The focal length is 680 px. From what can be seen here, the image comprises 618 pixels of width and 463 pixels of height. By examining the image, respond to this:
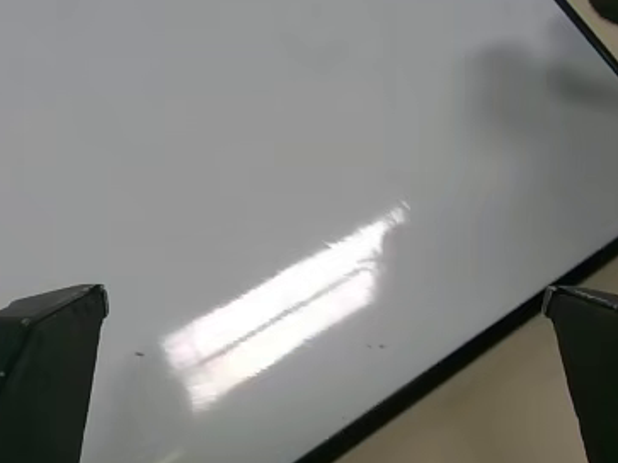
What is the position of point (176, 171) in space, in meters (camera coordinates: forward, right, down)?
(0.165, -0.033, -0.015)

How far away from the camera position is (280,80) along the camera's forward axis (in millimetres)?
188

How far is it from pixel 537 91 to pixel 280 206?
0.105 meters

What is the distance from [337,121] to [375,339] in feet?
0.208

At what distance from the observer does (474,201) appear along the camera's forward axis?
194mm

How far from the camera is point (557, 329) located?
0.342 feet

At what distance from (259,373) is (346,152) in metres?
0.068

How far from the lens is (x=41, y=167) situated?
154mm

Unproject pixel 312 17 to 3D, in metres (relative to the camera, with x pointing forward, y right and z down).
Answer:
(0.203, 0.001, -0.065)

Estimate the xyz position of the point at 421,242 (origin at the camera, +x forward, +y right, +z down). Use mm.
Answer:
(181, 30, 3)

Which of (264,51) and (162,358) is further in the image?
(264,51)

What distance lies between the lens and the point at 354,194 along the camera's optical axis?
0.593ft

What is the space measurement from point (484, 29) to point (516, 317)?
0.333 ft

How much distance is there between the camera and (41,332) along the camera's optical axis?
0.243ft

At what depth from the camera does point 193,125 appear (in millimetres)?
173

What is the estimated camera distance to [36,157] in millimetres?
155

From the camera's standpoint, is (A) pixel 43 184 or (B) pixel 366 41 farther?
(B) pixel 366 41

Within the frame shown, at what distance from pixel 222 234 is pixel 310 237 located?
2.3 cm

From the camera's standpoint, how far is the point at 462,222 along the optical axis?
189mm

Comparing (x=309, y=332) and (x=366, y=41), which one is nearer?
(x=309, y=332)
